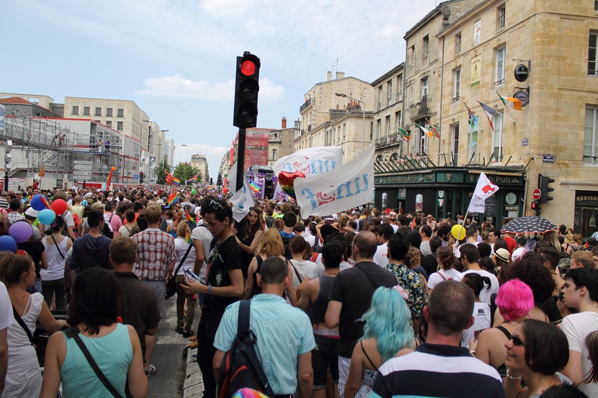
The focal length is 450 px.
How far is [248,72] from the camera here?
5.79 meters

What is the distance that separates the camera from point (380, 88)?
37.3m

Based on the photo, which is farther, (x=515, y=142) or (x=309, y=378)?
(x=515, y=142)

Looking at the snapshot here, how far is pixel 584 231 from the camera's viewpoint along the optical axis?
64.5 ft

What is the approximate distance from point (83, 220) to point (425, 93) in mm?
24148

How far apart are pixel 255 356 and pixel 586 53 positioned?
21.6 m

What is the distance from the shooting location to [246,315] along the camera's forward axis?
298 cm

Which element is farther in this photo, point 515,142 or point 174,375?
point 515,142

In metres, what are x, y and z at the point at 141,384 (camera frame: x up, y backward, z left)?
(-1.16, -2.84, 0.99)

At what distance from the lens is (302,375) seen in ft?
10.3

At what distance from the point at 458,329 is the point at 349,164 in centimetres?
454

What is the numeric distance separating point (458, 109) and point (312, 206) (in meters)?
20.4

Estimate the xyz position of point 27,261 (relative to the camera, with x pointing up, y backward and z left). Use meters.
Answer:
(-0.49, -3.57, 2.14)

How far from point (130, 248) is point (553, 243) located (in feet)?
26.4

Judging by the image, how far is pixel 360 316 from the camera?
12.7 feet

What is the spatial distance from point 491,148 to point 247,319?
21.6 metres

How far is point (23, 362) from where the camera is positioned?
3.38m

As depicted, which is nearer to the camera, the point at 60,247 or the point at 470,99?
the point at 60,247

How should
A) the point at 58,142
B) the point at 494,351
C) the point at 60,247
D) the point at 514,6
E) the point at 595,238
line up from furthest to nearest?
1. the point at 58,142
2. the point at 514,6
3. the point at 595,238
4. the point at 60,247
5. the point at 494,351

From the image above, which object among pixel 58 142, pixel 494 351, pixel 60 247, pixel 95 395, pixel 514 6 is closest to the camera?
pixel 95 395

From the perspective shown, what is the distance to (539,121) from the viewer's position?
18844 millimetres

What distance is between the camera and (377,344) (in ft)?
10.1

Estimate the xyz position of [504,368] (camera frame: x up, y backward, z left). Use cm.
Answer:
(-126, -336, -153)
